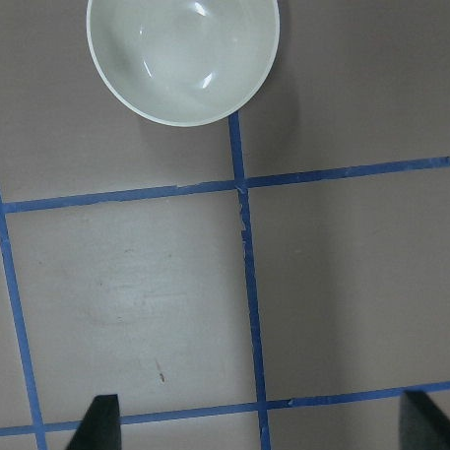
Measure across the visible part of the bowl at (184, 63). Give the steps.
Real span ≈ 14.7 cm
Edge pixels: (95, 63), (272, 63)
Span in pixels = 272 - 95 = 177 px
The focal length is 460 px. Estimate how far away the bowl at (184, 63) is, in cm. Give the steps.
Distance from the camera = focal length × real span / span in pixels = 460 × 14.7 / 177 = 38.2 cm
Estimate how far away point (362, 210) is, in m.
0.452
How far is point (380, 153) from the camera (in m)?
0.442
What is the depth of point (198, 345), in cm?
47.4
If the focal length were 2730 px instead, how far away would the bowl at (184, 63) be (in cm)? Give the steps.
Distance from the camera = focal length × real span / span in pixels = 2730 × 14.7 / 177 = 226.7 cm
